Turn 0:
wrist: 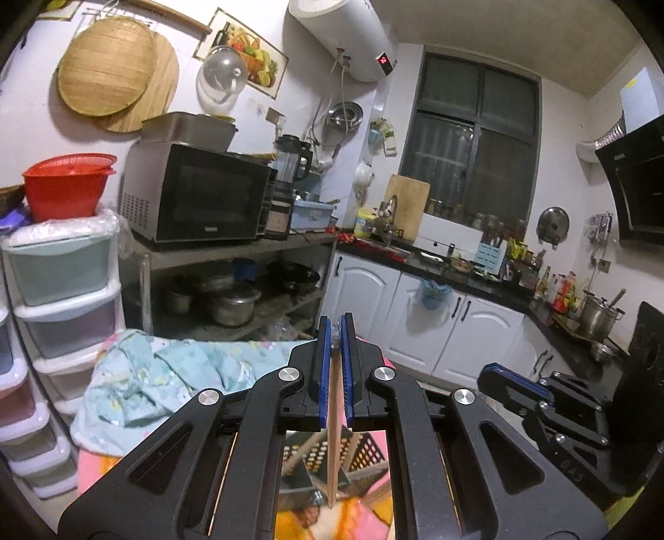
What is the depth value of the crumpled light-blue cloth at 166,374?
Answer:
0.411 m
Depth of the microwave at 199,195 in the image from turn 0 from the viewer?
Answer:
0.618 m
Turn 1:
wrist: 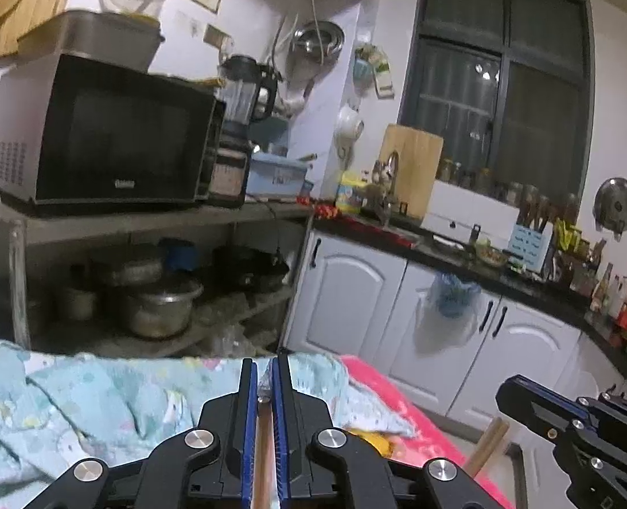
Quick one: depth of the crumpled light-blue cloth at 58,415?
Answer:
0.312 m
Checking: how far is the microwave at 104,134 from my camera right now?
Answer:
0.515 m
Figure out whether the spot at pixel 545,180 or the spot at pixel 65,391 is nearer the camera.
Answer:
The spot at pixel 65,391
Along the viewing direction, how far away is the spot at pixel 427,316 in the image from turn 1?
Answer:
1.363 m
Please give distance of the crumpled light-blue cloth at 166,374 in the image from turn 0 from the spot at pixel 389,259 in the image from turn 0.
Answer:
1.274 m
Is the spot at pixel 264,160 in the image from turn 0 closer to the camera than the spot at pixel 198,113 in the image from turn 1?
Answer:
No
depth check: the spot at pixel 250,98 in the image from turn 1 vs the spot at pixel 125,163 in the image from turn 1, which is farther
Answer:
The spot at pixel 250,98 in the image from turn 1
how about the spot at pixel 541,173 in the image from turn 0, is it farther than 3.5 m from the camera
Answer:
No
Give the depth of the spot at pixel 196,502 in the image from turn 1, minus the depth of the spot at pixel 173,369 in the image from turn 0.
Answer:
-0.370 m
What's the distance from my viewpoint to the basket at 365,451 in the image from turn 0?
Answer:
0.314 m
